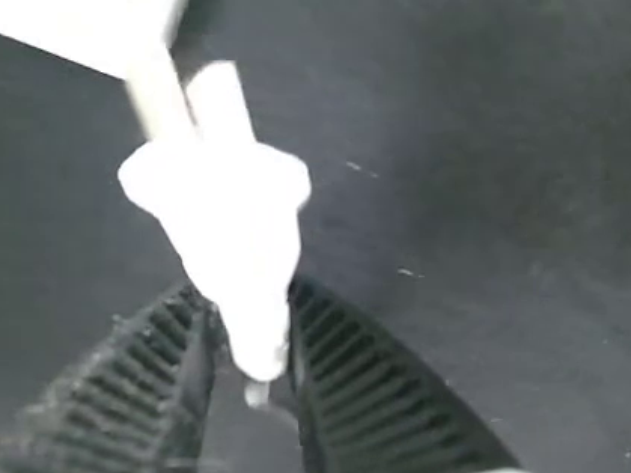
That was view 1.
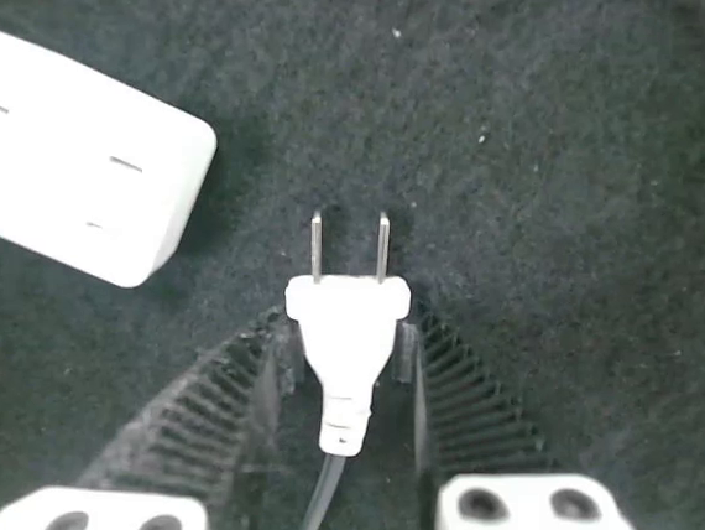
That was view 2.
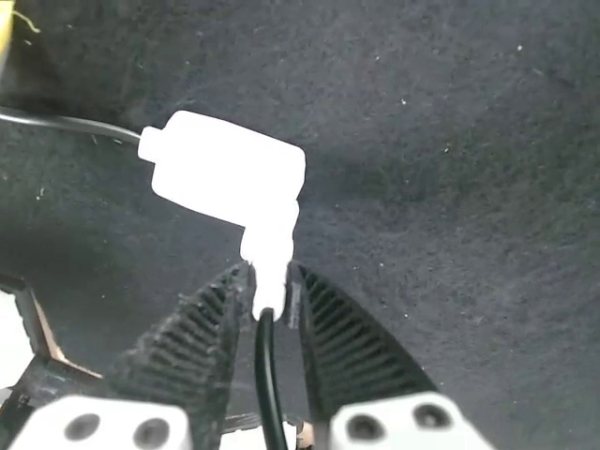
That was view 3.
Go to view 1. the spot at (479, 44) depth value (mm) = 138
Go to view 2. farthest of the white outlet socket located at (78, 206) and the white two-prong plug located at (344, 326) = white two-prong plug
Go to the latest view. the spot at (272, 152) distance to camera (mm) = 144
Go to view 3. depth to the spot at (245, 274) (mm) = 125
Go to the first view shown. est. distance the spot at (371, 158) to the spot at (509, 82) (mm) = 33
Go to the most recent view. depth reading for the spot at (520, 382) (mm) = 224
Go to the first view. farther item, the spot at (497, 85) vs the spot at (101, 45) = spot at (497, 85)
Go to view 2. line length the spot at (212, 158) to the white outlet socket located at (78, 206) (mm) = 26
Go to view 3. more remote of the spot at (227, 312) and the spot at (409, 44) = spot at (409, 44)
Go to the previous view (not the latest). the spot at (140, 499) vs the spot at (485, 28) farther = spot at (485, 28)
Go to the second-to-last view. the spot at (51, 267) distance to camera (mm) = 117
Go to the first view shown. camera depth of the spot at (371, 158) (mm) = 152
